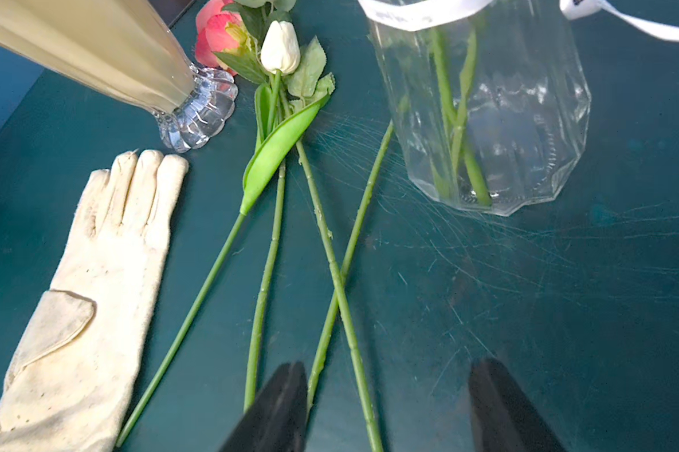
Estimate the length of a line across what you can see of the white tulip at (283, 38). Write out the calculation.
True size ≈ 4.2 cm
Edge pixels: (278, 69), (286, 21)
Size in the image = sqrt((286 - 278)^2 + (69 - 21)^2) = 49 px
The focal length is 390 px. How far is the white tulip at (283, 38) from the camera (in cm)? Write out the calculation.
Depth = focal length * true size / size in the image = 390 * 4.2 / 49 = 33.4 cm
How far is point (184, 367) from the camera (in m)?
0.28
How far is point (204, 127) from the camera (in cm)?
37.7
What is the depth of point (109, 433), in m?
0.27
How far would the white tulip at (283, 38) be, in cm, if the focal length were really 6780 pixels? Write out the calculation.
Depth = focal length * true size / size in the image = 6780 * 4.2 / 49 = 581.1 cm
